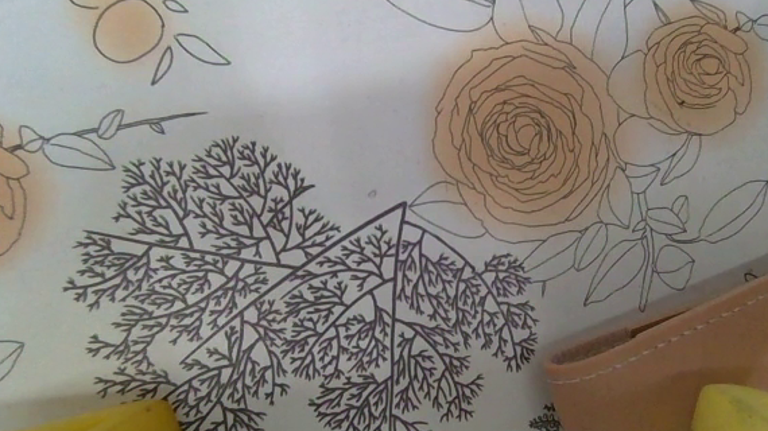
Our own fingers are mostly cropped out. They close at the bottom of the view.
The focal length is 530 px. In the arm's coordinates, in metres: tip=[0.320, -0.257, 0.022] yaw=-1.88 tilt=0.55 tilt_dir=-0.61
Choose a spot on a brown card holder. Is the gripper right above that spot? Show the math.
Brown card holder: pixel (627, 385)
Spot straight below the gripper: (423, 406)
Offset right in the image ≈ 0.035 m
Offset up in the image ≈ 0.005 m
Image right, in the arm's axes = (cos(yaw), sin(yaw)) = (cos(-1.88), sin(-1.88)) = (-0.304, -0.953)
Image up, in the arm's axes = (-sin(yaw), cos(yaw)) = (0.953, -0.304)
Move = offset right × image right + offset up × image up = 0.035 × (-0.304, -0.953) + 0.005 × (0.953, -0.304) = (-0.006, -0.035) m
New position = tip + move = (0.320, -0.257) + (-0.006, -0.035) = (0.314, -0.292) m
Distance to move = √((-0.006)² + (-0.035)²) = 0.036 m
Lined up (within 0.02 m)? 0.036 ≥ 0.02, so no
